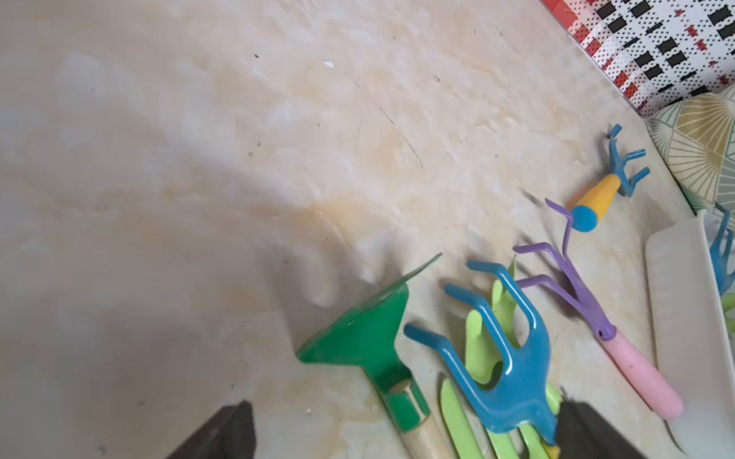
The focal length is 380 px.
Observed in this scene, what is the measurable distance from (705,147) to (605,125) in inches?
7.34

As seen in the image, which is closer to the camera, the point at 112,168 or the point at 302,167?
the point at 112,168

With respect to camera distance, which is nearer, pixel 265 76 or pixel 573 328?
pixel 265 76

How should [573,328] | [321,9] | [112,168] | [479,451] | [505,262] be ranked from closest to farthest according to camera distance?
[112,168] → [479,451] → [321,9] → [505,262] → [573,328]

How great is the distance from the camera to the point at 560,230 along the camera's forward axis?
0.332 metres

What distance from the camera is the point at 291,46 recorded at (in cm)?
22.7

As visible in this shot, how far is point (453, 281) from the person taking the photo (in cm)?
24.4

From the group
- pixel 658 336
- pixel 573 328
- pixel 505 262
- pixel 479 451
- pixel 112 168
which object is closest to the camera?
pixel 112 168

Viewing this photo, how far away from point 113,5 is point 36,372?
0.479 ft

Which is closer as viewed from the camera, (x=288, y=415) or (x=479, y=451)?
(x=288, y=415)

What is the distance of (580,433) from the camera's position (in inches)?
3.24

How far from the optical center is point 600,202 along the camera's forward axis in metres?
0.342

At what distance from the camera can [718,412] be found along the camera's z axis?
0.952 ft

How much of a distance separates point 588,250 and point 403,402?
0.264 metres

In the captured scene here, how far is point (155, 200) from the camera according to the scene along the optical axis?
0.167 meters

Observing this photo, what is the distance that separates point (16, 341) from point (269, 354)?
0.269 ft

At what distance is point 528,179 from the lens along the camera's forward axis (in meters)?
0.327

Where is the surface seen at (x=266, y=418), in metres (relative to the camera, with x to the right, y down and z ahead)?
(-0.041, 0.073, 0.166)

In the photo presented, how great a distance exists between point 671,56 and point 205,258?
71.8 centimetres

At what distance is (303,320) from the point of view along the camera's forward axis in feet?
0.609

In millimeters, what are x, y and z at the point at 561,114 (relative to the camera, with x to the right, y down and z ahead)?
(221, -122, 405)

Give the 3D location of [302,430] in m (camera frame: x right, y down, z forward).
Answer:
(-0.027, 0.081, 0.172)

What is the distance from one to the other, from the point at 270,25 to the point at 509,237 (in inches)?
8.49
